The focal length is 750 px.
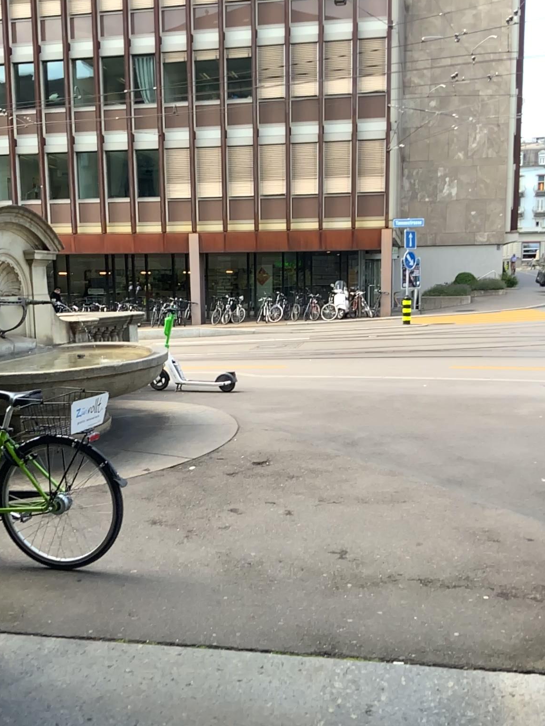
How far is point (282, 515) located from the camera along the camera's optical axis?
4637 millimetres

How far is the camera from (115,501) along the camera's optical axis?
393 cm

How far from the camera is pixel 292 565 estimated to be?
384 centimetres

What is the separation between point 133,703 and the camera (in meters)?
2.59

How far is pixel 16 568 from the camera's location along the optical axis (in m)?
3.79

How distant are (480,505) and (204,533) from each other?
5.84ft

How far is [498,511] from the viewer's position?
4.62 meters

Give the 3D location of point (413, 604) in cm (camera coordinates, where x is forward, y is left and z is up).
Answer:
(335, -63, -109)

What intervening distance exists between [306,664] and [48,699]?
3.11 ft

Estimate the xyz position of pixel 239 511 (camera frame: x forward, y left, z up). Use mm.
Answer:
(4723, 207, -941)

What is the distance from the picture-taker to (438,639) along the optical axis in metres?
3.02

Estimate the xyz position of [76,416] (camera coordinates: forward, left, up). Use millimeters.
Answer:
(3723, 969, -265)

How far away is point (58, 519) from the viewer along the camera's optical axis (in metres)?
4.54

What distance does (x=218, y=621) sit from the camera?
3.22m
